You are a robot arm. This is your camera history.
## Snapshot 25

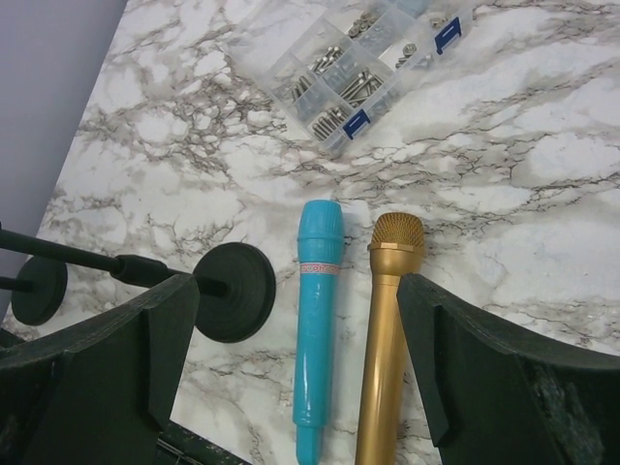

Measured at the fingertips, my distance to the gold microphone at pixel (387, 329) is 182 mm.
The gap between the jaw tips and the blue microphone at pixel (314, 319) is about 196 mm.
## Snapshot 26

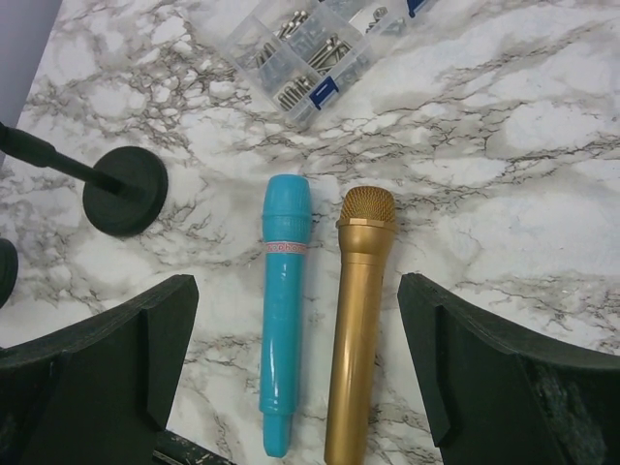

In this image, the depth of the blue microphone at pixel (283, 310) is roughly 314 mm.
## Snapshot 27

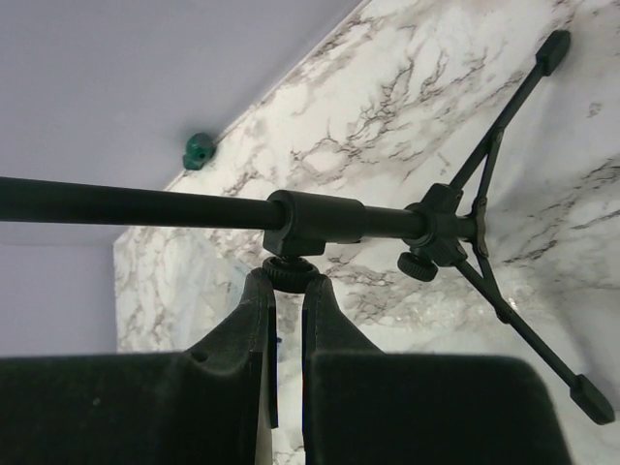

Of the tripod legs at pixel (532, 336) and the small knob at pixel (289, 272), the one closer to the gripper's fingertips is the small knob.
